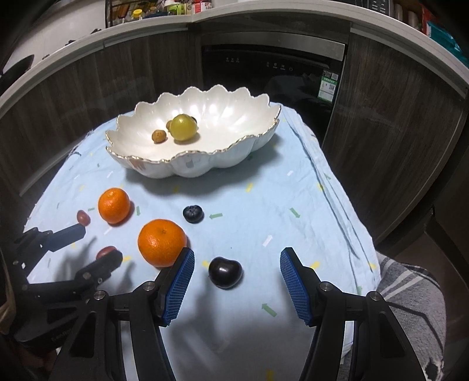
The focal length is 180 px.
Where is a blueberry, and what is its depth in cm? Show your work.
Position in the image: (193, 213)
Edges: (183, 216), (203, 212)
Span in the image = sqrt((203 - 183)^2 + (216 - 212)^2) = 20 px
Real span: about 2.2 cm
Depth = focal length * real span / span in the image = 180 * 2.2 / 20 = 19.8 cm
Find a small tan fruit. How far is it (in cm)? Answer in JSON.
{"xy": [158, 137], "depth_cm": 28.5}
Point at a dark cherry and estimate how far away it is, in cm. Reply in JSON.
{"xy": [225, 273], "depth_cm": 13.8}
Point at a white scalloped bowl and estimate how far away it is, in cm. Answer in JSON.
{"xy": [235, 122], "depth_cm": 32.5}
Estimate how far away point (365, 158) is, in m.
0.380
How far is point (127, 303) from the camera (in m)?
0.064
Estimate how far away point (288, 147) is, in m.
0.288
